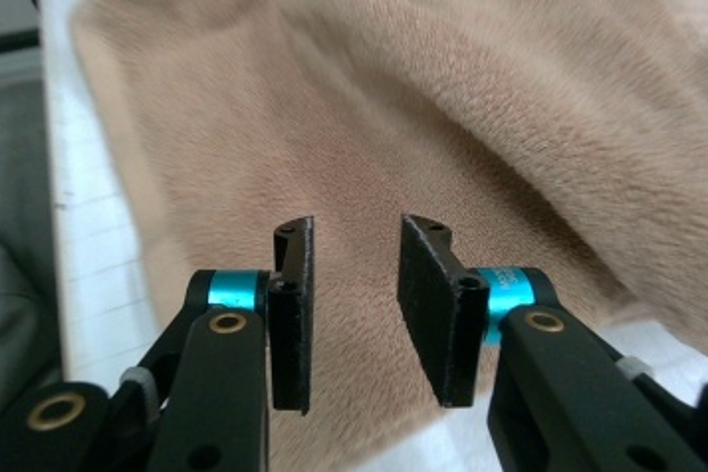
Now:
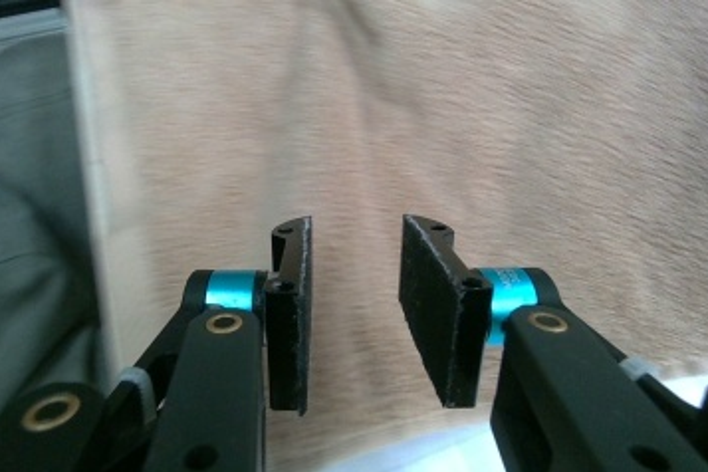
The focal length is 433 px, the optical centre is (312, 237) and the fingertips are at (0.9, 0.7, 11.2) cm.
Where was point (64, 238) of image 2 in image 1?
[35, 277]
